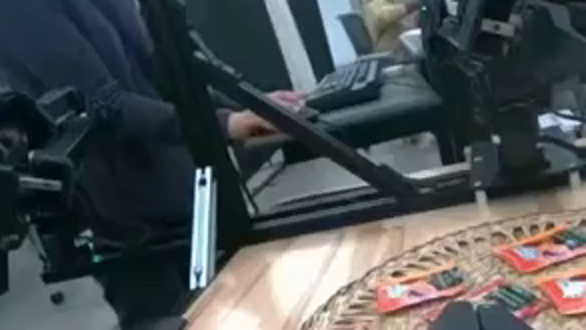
### Which is nearer to us in this shot, the surface at (101,247) or the surface at (343,127)?
the surface at (101,247)

### Which is nearer to us in this shot, the surface at (385,147) or the surface at (581,151)?
the surface at (581,151)

### Which is nearer to us in this shot, the surface at (65,325) or the surface at (521,197)?
the surface at (521,197)

### what depth is the surface at (81,273) at
Measure in centimeters.
90.2 centimeters

